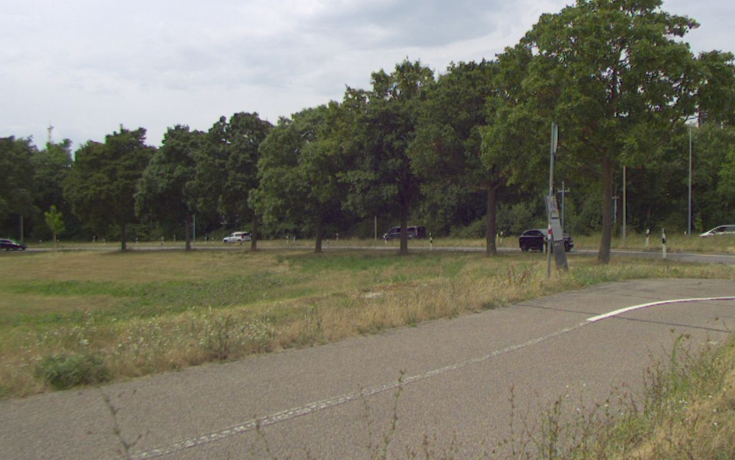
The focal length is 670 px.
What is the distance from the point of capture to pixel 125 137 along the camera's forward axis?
80.3 metres

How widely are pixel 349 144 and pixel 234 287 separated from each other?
12.1 meters

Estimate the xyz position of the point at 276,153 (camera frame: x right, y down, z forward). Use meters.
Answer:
(-7.33, -5.91, 54.25)

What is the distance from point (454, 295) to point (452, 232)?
6771 centimetres

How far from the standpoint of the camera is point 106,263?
67.6 m

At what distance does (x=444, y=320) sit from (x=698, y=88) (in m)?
19.0

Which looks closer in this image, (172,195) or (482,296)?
(482,296)

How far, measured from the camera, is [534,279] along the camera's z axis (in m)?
13.2

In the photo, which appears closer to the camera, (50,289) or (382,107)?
(382,107)

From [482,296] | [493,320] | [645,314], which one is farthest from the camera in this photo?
[482,296]

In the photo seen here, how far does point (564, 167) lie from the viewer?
28.5 m

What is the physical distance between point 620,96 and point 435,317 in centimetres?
1825

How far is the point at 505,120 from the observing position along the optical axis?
971 inches

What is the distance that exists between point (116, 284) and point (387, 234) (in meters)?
31.4

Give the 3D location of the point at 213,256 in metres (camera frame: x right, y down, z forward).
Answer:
(-14.29, 2.42, 62.90)

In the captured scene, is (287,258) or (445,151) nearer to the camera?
(445,151)

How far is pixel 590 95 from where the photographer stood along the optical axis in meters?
22.5

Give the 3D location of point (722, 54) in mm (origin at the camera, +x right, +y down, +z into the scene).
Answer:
(12415, -5877, 22799)

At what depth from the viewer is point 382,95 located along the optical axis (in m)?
44.7

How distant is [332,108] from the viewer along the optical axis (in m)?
48.0

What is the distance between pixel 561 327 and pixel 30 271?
68516mm

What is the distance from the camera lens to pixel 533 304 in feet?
33.7

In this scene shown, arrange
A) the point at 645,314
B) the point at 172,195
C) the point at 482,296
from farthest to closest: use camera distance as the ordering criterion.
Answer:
1. the point at 172,195
2. the point at 482,296
3. the point at 645,314
